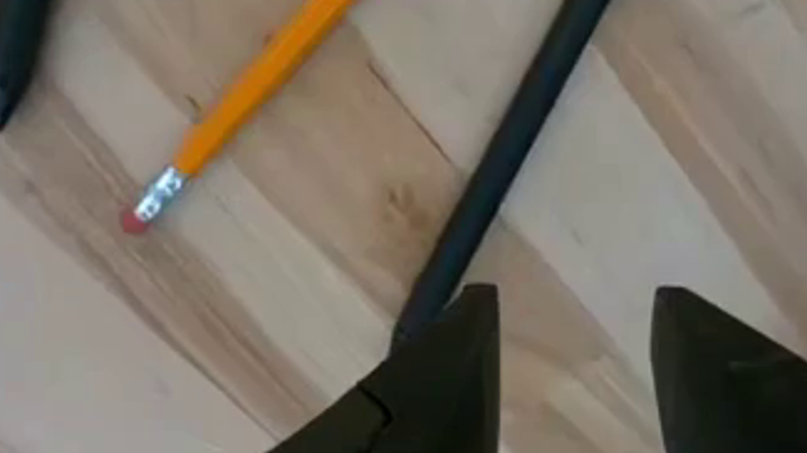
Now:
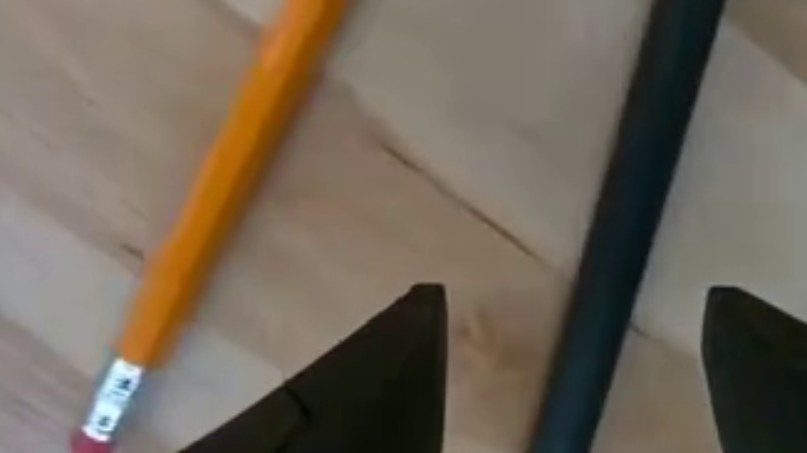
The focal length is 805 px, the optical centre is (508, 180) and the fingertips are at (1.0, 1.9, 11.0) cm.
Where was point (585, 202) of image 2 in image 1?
[483, 132]
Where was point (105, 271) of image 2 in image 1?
[170, 111]
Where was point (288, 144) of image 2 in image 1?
[311, 56]
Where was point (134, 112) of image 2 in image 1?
[218, 12]
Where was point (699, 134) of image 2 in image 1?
[560, 108]
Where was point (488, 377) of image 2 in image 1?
[403, 232]
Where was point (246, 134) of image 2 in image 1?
[290, 44]
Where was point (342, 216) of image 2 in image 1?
[334, 108]
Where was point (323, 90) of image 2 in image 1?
[341, 26]
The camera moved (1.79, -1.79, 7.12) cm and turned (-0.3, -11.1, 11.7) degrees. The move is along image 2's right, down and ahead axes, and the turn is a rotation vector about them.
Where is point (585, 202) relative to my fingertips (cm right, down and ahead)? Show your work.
Match in image 1: (483, 132)
Lens distortion: small
Corrected for the turn = (483, 132) rotated by (0.3, 11.1, -11.7) degrees = (629, 117)
Parallax in y = 117 − 202 = -85 px
Pixels from centre = 117 − 180 = -63 px
Depth = (focal length × move down − pixels from centre × move ahead) / parallax = (805 × (-1.79) − (-63) × 7.12) / (-85) = (-1440.95 − (-448.56)) / (-85) = -992.39 / (-85) = 11.7 cm
Right of the camera = (x − centre x) × depth / focal length = (585 − 508) × 11.7 / 805 = 1.1 cm
Down from the camera = (y − centre y) × depth / focal length = (202 − 180) × 11.7 / 805 = 0.3 cm
From the fingertips = (right, down, depth) − fingertips = (1.1, 0.3, 11.7) − (1.0, 1.9, 11.0) = (0.1, -1.6, 0.7) cm
Between the fingers? maybe
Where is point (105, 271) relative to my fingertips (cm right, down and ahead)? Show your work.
Match in image 1: (170, 111)
Lens distortion: small
Corrected for the turn = (170, 111) rotated by (0.3, 11.1, -11.7) degrees = (334, 162)
Parallax in x = 334 − 105 = 229 px
Pixels from centre = 334 − 508 = -174 px
Depth = (focal length × move right − pixels from centre × move ahead) / parallax = (805 × 1.79 − (-174) × 7.12) / 229 = (1440.95 − (-1238.88)) / 229 = 2679.83 / 229 = 11.7 cm
Right of the camera = (x − centre x) × depth / focal length = (105 − 508) × 11.7 / 805 = -5.9 cm
Down from the camera = (y − centre y) × depth / focal length = (271 − 180) × 11.7 / 805 = 1.3 cm
From the fingertips = (right, down, depth) − fingertips = (-5.9, 1.3, 11.7) − (1.0, 1.9, 11.0) = (-6.9, -0.6, 0.7) cm
Between the fingers? no
